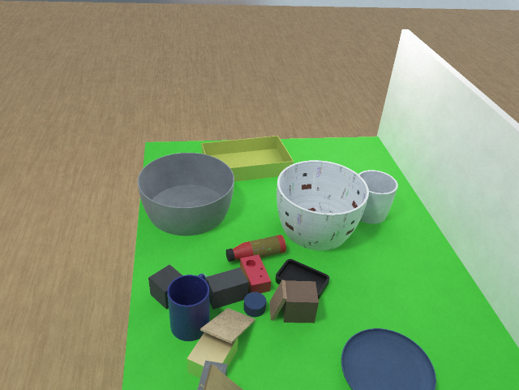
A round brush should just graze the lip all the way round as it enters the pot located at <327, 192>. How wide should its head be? 21.6 centimeters.
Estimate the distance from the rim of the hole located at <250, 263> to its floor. 1.6 centimeters.
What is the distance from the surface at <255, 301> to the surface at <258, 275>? 7.2 centimeters.
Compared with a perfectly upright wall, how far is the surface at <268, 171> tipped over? 0°.
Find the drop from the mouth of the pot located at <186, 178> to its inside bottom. 9.8 centimeters.
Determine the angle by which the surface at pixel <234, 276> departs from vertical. 90°.
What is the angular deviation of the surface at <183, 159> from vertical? 3°.
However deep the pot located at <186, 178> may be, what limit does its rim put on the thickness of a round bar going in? 24.1 centimeters.
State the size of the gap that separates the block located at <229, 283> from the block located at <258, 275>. 1.1 centimeters.
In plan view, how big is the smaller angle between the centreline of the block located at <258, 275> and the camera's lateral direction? 72°.
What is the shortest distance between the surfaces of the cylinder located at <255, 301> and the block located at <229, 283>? 0.6 centimeters.
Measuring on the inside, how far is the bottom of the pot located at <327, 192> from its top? 13.3 centimeters.
